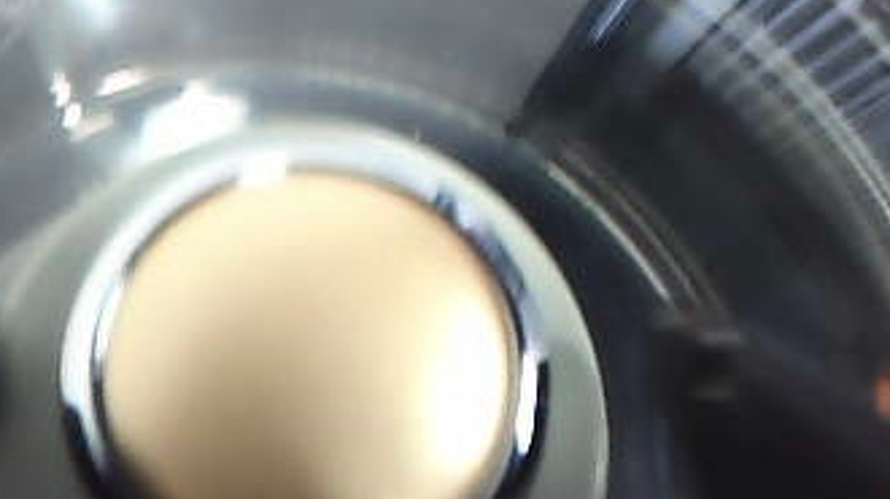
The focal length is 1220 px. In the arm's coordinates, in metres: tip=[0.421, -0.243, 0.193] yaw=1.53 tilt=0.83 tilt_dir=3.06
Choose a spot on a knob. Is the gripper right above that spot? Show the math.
Knob: pixel (308, 378)
Going straight down, the gripper lands at: (326, 343)
Gap right in the image ≈ -0.003 m
Gap up in the image ≈ -0.007 m
Image right, in the arm's axes = (cos(yaw), sin(yaw)) = (cos(1.53), sin(1.53)) = (0.041, 0.999)
Image up, in the arm's axes = (-sin(yaw), cos(yaw)) = (-0.999, 0.041)
Move = gap right × image right + gap up × image up = -0.003 × (0.041, 0.999) + (-0.007) × (-0.999, 0.041) = (0.007, -0.003) m
New position = tip + move = (0.421, -0.243) + (0.007, -0.003) = (0.428, -0.246) m
Distance to move = √(0.007² + (-0.003)²) = 0.008 m
Lined up (within 0.02 m)? 0.008 < 0.02, so yes
